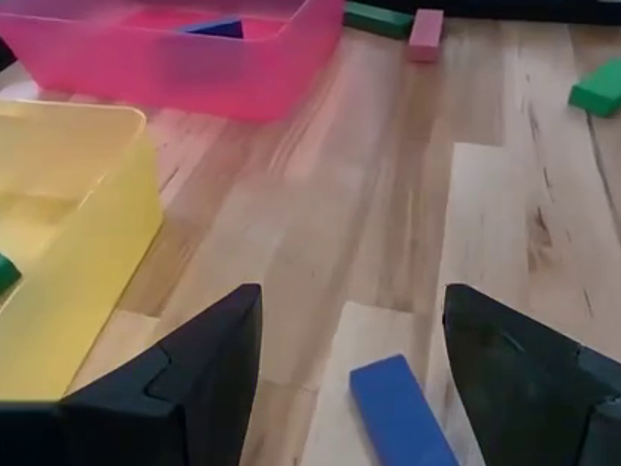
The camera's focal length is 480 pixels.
Between the spot at column 76, row 52 and the spot at column 222, row 255, the one that lies farther from the camera is the spot at column 76, row 52.
A straight line from the spot at column 70, row 168 to the spot at column 484, row 329 would be 278 millimetres long.
Ranking the spot at column 484, row 329 and the spot at column 417, row 262 by depth, the farther comes out as the spot at column 417, row 262.
The camera sees the spot at column 311, row 311 at a depth of 239 millimetres.
Out of the spot at column 70, row 168 and the spot at column 320, row 82, the one further from the camera is the spot at column 320, row 82.
The estimated distance from the spot at column 320, row 82 to the spot at column 76, row 52 is 189 millimetres.
The segment joining the spot at column 311, row 311 and the spot at column 417, row 262 has a length of 63 millimetres.
